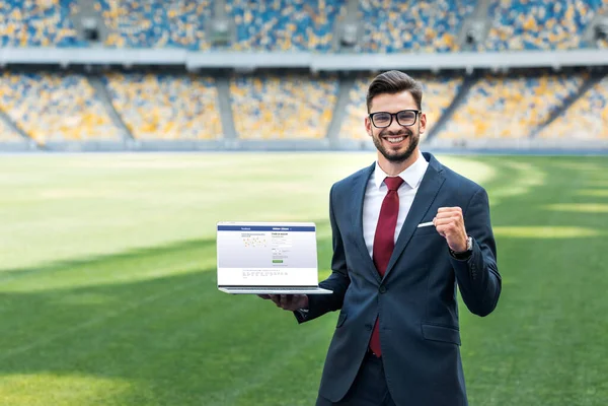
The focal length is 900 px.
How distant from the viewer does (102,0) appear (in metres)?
56.0

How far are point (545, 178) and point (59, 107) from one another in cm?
3201

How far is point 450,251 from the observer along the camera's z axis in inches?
130

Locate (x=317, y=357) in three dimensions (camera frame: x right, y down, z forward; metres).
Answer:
(0.12, 1.37, 8.02)

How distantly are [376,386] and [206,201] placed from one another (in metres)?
18.1

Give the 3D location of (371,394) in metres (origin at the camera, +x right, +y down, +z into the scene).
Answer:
(0.26, 0.74, 3.49)

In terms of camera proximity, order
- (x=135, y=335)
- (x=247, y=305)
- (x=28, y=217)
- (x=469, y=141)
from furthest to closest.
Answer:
(x=469, y=141) → (x=28, y=217) → (x=247, y=305) → (x=135, y=335)

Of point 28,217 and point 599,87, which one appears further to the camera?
point 599,87

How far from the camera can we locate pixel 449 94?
172 ft

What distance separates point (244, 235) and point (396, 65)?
166 ft

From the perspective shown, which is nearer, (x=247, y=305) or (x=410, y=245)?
(x=410, y=245)

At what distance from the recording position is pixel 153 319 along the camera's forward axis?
945 centimetres

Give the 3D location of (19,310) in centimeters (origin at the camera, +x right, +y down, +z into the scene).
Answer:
(-311, 117, 985)

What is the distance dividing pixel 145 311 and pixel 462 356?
11.9 feet

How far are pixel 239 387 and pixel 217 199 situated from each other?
585 inches

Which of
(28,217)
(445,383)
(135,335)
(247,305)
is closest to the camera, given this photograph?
(445,383)

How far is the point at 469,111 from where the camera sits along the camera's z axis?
165 feet

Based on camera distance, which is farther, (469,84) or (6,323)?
(469,84)

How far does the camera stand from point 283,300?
362 centimetres

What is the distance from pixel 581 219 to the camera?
1781cm

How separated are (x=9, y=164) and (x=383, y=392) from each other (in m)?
35.0

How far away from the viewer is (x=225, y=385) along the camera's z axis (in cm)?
718

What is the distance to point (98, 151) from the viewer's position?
47.6 metres
